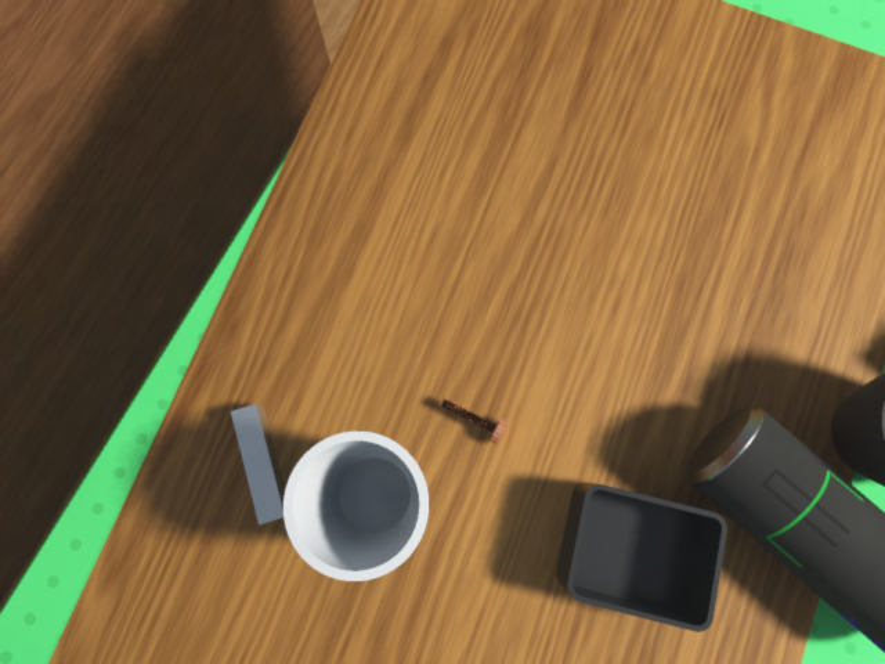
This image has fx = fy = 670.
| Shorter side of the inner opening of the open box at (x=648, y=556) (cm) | 5.2 |
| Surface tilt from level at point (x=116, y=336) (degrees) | 90 |
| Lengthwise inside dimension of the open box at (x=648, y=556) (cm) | 6.7 |
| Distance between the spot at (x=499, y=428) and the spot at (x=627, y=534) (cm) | 9.0 |
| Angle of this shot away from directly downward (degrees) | 11 |
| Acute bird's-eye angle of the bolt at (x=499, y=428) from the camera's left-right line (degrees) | 27 |
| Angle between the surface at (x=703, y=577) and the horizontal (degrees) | 90 |
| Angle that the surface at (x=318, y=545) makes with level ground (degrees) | 86 |
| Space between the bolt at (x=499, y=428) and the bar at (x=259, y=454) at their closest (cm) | 9.5 |
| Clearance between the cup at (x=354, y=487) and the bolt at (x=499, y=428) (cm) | 3.5 |
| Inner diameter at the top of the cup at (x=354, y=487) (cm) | 5.4 |
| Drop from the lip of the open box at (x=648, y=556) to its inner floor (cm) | 3.1 |
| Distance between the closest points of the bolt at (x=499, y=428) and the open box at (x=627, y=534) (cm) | 4.9 |
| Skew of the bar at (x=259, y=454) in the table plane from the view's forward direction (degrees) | 17 |
